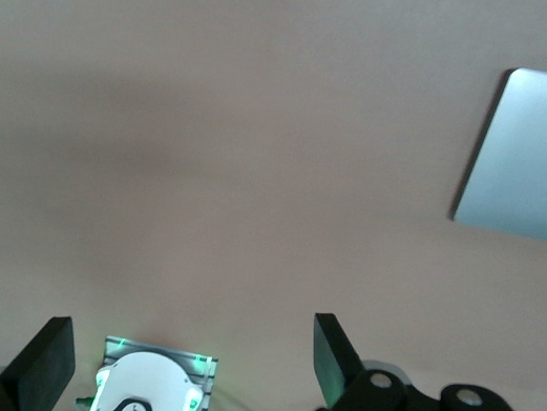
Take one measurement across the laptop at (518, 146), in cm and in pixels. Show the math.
Real size ≈ 21.5 cm
Edge pixels: (502, 231), (533, 70)
Apparent size = √((533 − 502)² + (231 − 70)²) = 164 px
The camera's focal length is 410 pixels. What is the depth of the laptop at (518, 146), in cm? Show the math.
Depth = focal length × real size ÷ apparent size = 410 × 21.5 ÷ 164 = 53.8 cm
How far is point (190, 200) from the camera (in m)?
0.59
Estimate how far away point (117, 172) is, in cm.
59.3
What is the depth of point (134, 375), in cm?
66.0
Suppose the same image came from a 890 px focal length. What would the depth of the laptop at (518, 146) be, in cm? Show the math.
Depth = focal length × real size ÷ apparent size = 890 × 21.5 ÷ 164 = 116.7 cm
